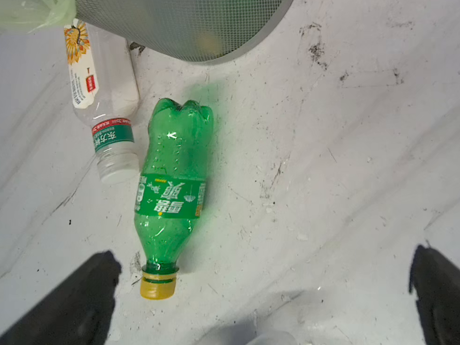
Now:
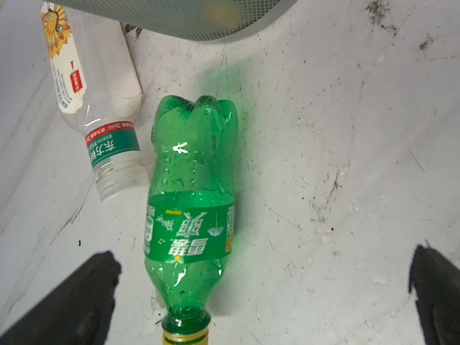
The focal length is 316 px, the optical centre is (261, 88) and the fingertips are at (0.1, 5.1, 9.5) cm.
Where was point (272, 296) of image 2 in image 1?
[227, 255]
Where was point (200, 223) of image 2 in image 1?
[179, 190]
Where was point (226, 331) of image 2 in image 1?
[190, 284]
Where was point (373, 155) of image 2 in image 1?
[305, 151]
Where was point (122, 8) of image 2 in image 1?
[140, 33]
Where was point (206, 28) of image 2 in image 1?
[196, 53]
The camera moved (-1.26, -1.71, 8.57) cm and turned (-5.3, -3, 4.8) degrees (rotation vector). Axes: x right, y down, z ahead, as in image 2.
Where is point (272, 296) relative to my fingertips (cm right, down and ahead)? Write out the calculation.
Same point in image 1: (227, 255)
Lens distortion: small
Corrected for the turn = (227, 255) rotated by (5.3, 3, -4.8) degrees = (257, 220)
Disparity in y = 220 − 296 = -76 px
Pixels from centre = 220 − 88 = 132 px
Depth = (focal length × move down − pixels from centre × move ahead) ÷ disparity = (316 × (-1.71) − 132 × 8.57) ÷ (-76) = (-540.36 − 1131.24) ÷ (-76) = -1671.6 ÷ (-76) = 22.0 cm
Right of the camera ≈ 0.8 cm
Down from the camera ≈ 13.5 cm
Offset = (right, down, depth) − fingertips = (0.8, 13.5, 22.0) − (0.1, 5.1, 9.5) = (0.7, 8.4, 12.5) cm
If I closed now, would that point be between the fingertips? no
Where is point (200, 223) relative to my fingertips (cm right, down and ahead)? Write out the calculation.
Same point in image 1: (179, 190)
Lens distortion: small
Corrected for the turn = (179, 190) rotated by (5.3, 3, -4.8) degrees = (206, 163)
Disparity in y = 163 − 223 = -60 px
Pixels from centre = 163 − 88 = 75 px
Depth = (focal length × move down − pixels from centre × move ahead) ÷ disparity = (316 × (-1.71) − 75 × 8.57) ÷ (-60) = (-540.36 − 642.75) ÷ (-60) = -1183.11 ÷ (-60) = 19.7 cm
Right of the camera ≈ -3.8 cm
Down from the camera ≈ 7.9 cm
Offset = (right, down, depth) − fingertips = (-3.8, 7.9, 19.7) − (0.1, 5.1, 9.5) = (-3.9, 2.8, 10.2) cm
If I closed now, would that point be between the fingertips? no
